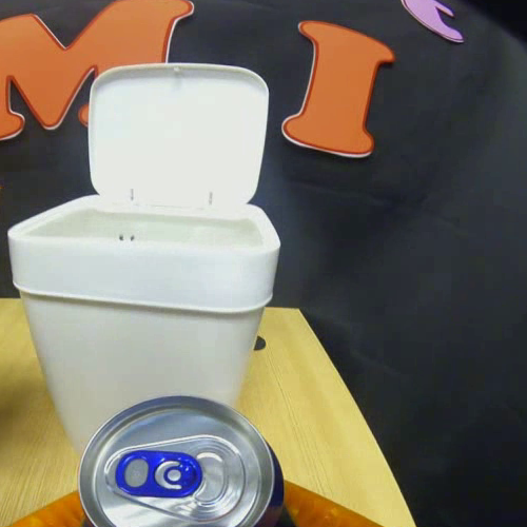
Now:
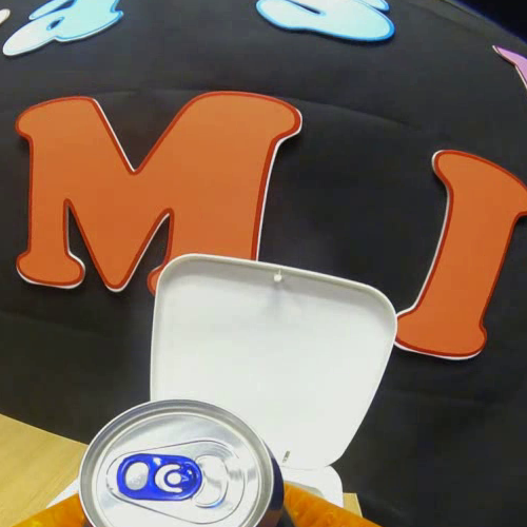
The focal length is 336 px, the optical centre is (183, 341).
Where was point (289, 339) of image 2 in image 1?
[192, 110]
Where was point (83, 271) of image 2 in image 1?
[23, 121]
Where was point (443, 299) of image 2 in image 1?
[323, 109]
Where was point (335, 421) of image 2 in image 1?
[238, 167]
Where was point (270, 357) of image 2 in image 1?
[180, 124]
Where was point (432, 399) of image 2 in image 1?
[336, 193]
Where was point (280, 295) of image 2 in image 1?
[181, 81]
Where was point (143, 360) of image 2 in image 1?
[78, 188]
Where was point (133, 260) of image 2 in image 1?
[66, 103]
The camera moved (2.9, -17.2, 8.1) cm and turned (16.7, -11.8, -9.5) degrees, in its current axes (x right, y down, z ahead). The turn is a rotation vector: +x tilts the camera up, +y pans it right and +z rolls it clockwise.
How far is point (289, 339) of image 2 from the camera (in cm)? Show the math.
In image 1: (192, 110)
Lens distortion: too large to triangulate
Estimated depth ~ 24.2 cm
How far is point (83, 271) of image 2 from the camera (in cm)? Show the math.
In image 1: (23, 121)
Lens distortion: too large to triangulate
Estimated depth ~ 40.5 cm
